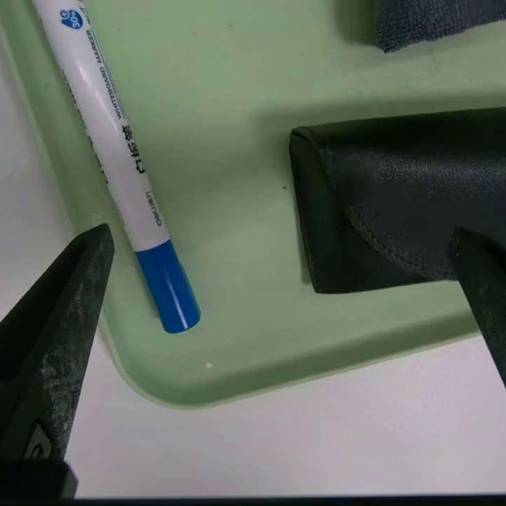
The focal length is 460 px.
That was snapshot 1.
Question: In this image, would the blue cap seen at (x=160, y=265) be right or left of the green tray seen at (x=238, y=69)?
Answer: left

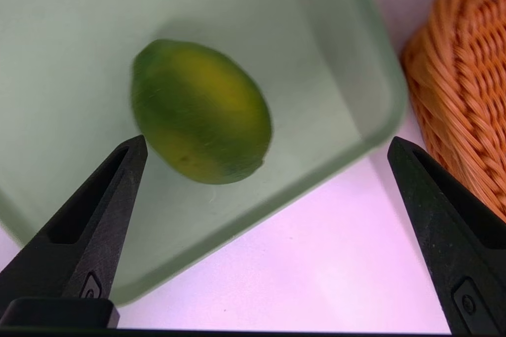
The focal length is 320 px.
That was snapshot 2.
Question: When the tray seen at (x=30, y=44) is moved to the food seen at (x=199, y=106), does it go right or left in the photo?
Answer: right

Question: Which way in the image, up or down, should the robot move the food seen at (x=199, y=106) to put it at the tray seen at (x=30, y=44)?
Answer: up

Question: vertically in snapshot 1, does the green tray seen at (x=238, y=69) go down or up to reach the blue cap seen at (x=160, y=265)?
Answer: down

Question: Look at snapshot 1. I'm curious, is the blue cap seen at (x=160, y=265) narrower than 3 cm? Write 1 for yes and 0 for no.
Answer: 1

